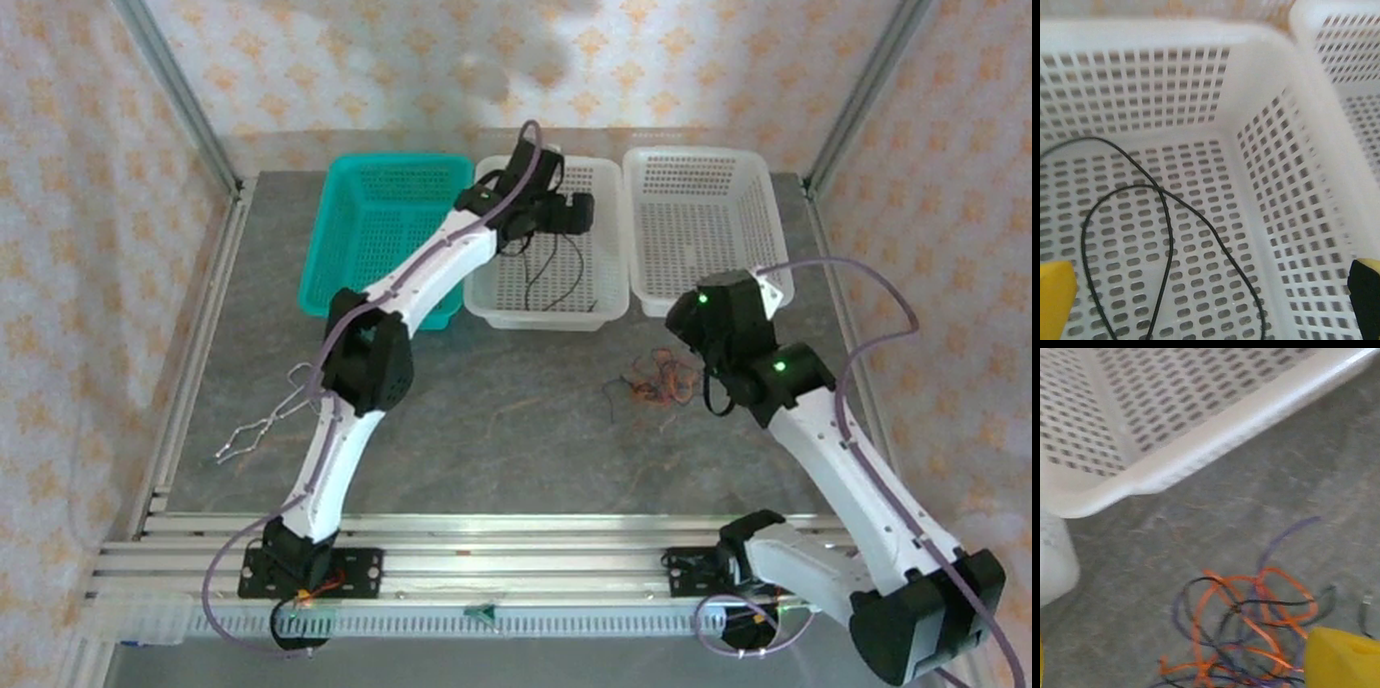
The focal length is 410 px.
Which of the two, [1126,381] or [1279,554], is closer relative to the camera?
[1279,554]

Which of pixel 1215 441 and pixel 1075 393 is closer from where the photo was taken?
pixel 1215 441

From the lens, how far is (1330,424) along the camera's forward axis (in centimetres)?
29.6

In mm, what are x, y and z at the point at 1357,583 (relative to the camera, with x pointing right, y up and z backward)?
(93, -41, -270)

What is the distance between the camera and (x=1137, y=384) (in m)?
0.346

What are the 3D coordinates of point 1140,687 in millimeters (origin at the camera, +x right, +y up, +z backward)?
(-50, -121, -296)

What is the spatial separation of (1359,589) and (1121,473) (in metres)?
0.166

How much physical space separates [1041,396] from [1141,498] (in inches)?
4.28

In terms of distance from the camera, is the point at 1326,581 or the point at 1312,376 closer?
the point at 1312,376

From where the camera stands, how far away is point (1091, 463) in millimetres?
282

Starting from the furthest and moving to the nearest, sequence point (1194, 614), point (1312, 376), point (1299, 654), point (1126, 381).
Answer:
point (1126, 381) → point (1194, 614) → point (1299, 654) → point (1312, 376)

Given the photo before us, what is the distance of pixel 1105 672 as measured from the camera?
30.6 cm

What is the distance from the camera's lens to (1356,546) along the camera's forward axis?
275 mm

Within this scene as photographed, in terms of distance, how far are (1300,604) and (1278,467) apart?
97mm

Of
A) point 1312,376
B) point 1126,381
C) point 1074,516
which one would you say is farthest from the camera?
point 1126,381

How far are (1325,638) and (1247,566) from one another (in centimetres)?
20.4

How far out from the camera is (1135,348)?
1.172ft

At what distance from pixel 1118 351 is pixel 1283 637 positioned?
0.920 ft

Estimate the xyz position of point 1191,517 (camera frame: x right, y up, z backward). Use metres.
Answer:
(-0.014, 0.001, -0.312)

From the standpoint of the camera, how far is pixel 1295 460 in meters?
0.298

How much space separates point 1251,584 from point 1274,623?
1.16 inches

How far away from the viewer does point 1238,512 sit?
0.302 m

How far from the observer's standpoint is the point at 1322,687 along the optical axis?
8.9 cm
